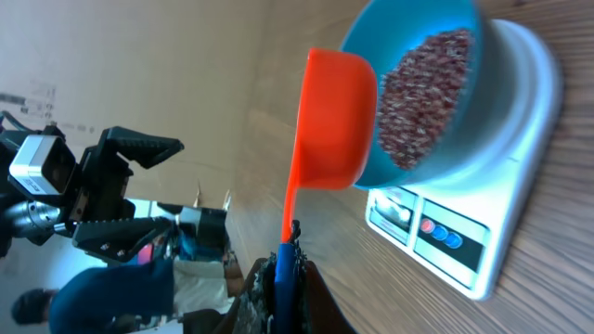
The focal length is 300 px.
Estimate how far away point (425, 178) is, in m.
0.22
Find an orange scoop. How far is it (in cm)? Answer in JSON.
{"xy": [339, 89], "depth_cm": 11.9}
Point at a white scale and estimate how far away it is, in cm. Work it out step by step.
Location: (446, 218)
Opposite edges: (417, 260), (557, 64)
Apparent size = √((557 − 417)² + (260 − 64)²) = 241 px
Real size ≈ 19.0 cm
Distance = focal length × real size ÷ apparent size = 300 × 19.0 ÷ 241 = 23.7 cm
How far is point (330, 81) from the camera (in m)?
0.12
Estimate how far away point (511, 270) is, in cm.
22.6
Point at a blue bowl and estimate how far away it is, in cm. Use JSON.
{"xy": [393, 27], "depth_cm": 27.5}
